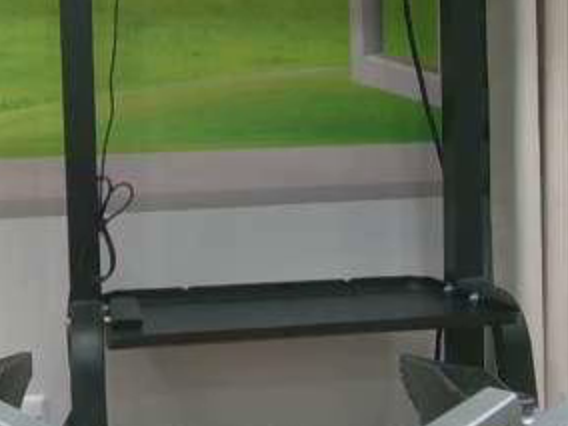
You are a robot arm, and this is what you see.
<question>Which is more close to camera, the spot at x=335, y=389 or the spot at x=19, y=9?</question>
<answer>spot at x=19, y=9</answer>
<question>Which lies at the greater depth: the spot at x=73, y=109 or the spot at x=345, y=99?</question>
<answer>spot at x=345, y=99</answer>
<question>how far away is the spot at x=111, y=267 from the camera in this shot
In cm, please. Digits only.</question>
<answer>104.5</answer>
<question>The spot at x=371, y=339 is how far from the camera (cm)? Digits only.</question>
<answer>122.2</answer>
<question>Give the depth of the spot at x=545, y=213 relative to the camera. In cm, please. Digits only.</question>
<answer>112.7</answer>
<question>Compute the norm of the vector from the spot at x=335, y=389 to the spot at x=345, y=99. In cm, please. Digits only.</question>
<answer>44.0</answer>
